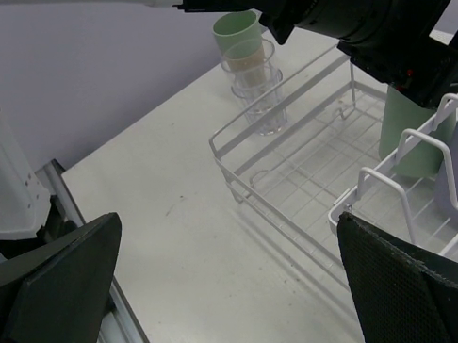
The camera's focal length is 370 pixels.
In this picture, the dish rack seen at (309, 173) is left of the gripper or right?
right
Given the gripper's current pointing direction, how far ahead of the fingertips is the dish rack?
26.6 cm
